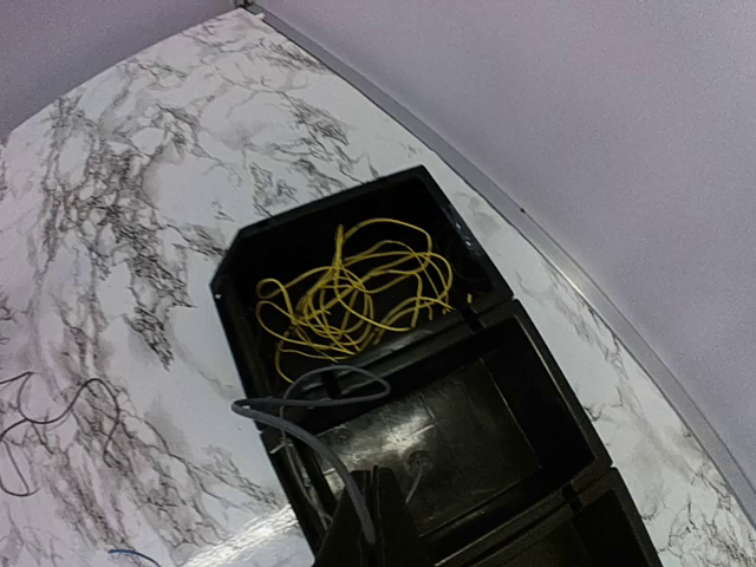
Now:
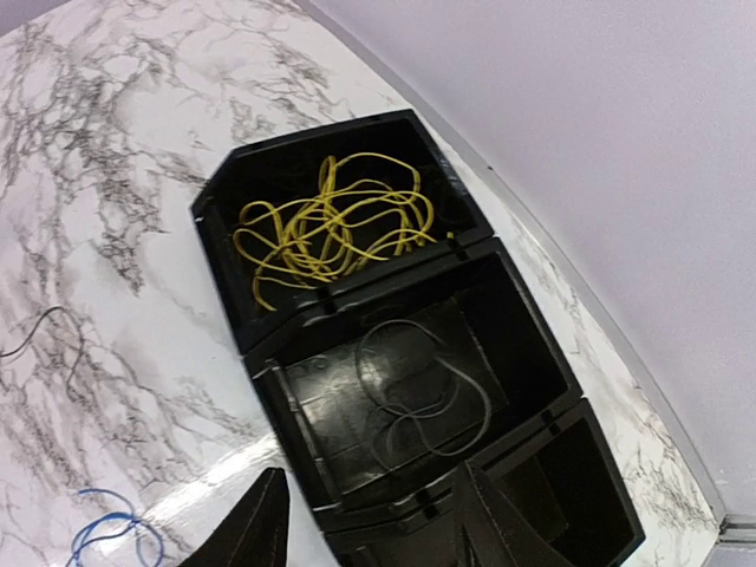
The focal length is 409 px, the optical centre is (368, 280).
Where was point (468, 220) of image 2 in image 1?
[487, 281]
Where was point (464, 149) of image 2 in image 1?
[494, 193]
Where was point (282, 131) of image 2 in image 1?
[300, 198]
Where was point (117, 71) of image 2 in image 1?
[144, 144]
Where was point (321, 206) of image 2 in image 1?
[341, 272]
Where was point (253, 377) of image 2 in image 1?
[270, 452]
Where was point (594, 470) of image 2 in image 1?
[625, 541]
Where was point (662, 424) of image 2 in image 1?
[716, 472]
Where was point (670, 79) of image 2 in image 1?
[694, 96]
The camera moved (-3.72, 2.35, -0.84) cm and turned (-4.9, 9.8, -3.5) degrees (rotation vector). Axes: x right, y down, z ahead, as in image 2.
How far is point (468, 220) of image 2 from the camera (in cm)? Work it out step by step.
Same point in image 1: (487, 281)
Lens distortion: small
Corrected for the turn = (487, 281) rotated by (4.9, -9.8, 3.5) degrees = (415, 251)
Disparity in x = 415 - 468 = -53 px
Pixels from centre = 415 - 368 = 47 px
Depth = (focal length × move right - pixels from centre × move ahead) / disparity = (409 × (-3.72) - 47 × (-0.84)) / (-53) = (-1521.48 - (-39.48)) / (-53) = -1482 / (-53) = 28.0 cm
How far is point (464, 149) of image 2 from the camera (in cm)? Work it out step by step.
Same point in image 1: (494, 193)
Lens distortion: small
Corrected for the turn = (494, 193) rotated by (4.9, -9.8, 3.5) degrees = (428, 165)
Disparity in x = 428 - 464 = -36 px
Pixels from centre = 428 - 368 = 60 px
Depth = (focal length × move right - pixels from centre × move ahead) / disparity = (409 × (-3.72) - 60 × (-0.84)) / (-36) = (-1521.48 - (-50.4)) / (-36) = -1471.08 / (-36) = 40.9 cm
